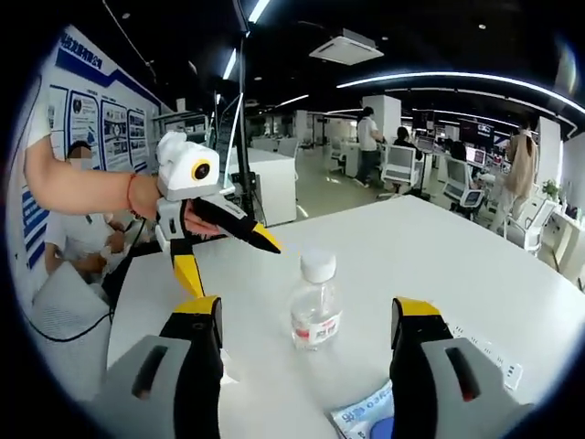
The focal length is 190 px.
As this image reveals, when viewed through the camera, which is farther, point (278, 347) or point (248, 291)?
point (248, 291)

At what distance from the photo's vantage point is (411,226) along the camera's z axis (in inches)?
22.50

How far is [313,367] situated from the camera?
204 mm

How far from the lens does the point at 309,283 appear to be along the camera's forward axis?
0.169 meters

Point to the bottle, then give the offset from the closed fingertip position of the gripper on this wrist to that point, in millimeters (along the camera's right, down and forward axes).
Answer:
(316, 302), offset (2, 28, 40)

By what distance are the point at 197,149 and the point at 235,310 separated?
26.8 cm

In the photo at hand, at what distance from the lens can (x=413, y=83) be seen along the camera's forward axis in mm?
3421

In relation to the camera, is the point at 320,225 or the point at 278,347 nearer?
the point at 278,347

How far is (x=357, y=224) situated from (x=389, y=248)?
150 mm

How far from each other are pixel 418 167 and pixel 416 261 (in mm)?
2729

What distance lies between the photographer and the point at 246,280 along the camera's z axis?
37.1 centimetres

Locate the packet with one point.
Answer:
(375,416)

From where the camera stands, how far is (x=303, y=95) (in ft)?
15.263

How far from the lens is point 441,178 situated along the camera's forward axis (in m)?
3.578

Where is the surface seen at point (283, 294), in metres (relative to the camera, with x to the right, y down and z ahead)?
(-0.035, 0.154, 0.339)

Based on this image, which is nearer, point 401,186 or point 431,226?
point 431,226

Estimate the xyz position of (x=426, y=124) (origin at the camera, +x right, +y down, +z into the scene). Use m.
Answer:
(2.096, -1.498, 2.520)

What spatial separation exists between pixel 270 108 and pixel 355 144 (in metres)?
2.597

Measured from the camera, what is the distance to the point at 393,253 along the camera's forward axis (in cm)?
44.4
